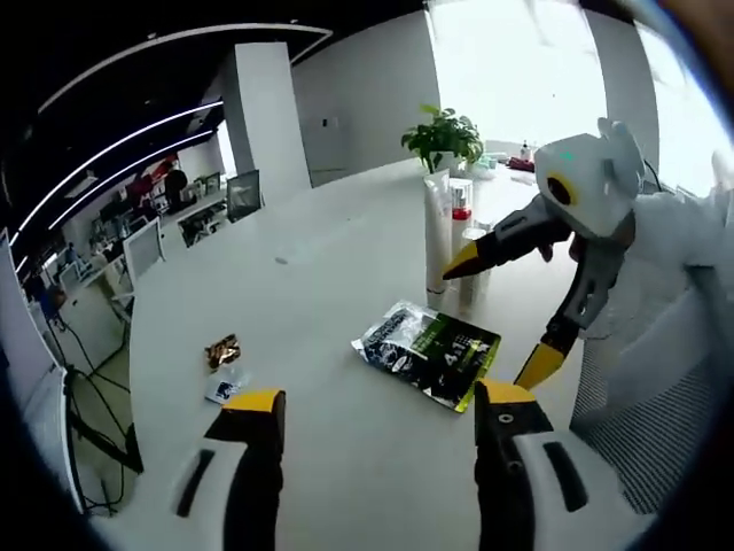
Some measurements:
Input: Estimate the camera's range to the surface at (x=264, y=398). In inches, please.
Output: Looks like 3.4 in.
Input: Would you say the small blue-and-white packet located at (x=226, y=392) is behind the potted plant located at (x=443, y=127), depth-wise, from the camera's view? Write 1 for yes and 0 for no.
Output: 0
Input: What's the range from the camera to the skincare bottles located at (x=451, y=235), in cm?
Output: Its depth is about 29.0 cm.
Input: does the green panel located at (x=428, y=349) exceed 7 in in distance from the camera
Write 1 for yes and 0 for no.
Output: 1
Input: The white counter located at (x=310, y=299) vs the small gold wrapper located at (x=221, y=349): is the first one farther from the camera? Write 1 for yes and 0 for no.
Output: 1
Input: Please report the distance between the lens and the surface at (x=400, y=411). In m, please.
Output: 0.220 m from the camera.
